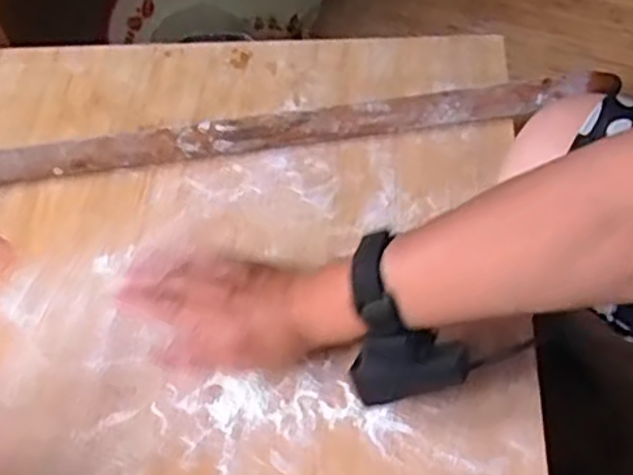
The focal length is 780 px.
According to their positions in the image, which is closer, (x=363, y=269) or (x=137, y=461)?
(x=363, y=269)

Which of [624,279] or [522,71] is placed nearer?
[624,279]

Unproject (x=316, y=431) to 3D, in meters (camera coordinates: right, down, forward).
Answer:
(0.000, 0.120, 0.485)

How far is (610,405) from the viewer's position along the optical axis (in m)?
0.738

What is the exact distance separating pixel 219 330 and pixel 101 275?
0.128m

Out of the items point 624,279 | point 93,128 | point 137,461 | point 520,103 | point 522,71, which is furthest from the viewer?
point 522,71

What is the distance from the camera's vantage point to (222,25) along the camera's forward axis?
118.4 cm

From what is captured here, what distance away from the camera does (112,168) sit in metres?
0.615

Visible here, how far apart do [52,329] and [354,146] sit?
0.257m

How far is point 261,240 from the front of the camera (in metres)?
0.570

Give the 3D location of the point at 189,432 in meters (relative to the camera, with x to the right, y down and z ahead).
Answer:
(-0.079, 0.122, 0.495)

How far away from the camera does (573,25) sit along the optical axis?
92.1cm

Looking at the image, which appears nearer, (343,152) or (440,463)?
(440,463)

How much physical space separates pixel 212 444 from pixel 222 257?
0.417 ft

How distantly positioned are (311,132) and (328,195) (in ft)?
0.174

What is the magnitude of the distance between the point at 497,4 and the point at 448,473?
674mm

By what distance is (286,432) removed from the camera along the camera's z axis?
48.8 centimetres

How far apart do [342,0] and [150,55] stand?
1.368 ft

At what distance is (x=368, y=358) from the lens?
45.2 centimetres

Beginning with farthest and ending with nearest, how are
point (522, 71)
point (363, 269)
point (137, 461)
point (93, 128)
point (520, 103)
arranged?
point (522, 71) → point (93, 128) → point (520, 103) → point (137, 461) → point (363, 269)

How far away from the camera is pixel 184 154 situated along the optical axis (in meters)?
0.613

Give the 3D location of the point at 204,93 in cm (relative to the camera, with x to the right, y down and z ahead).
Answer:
(-9.5, -12.3, 67.2)

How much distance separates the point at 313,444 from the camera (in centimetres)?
48.1
